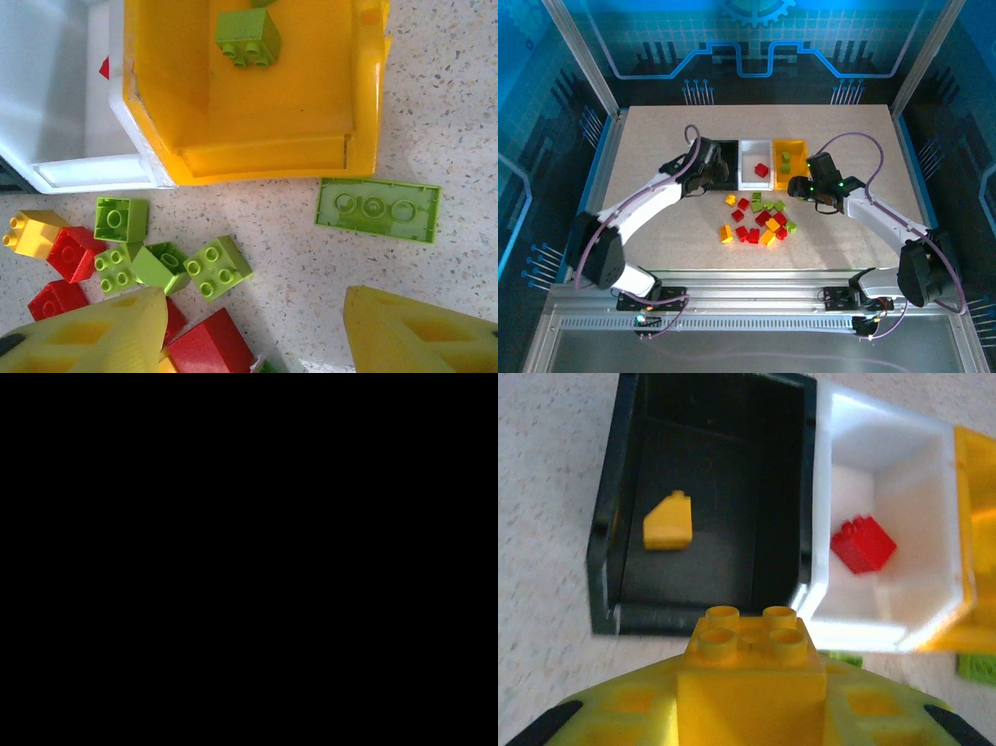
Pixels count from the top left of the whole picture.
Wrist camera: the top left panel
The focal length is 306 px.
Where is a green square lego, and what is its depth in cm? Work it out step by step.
Position in the image: (219, 266)
Opposite edges: (194, 282), (240, 253)
Apparent span = √((240 − 194)² + (282 − 253)²) = 54 px
Physical span ≈ 3.6 cm
Depth = focal length × physical span / apparent span = 306 × 3.6 / 54 = 20.4 cm
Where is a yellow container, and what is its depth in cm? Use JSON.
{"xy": [257, 102], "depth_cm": 20.9}
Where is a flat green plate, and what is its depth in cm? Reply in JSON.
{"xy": [378, 209], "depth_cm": 17.1}
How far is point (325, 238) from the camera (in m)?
0.192
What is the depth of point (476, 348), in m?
0.058
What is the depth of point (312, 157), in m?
0.160
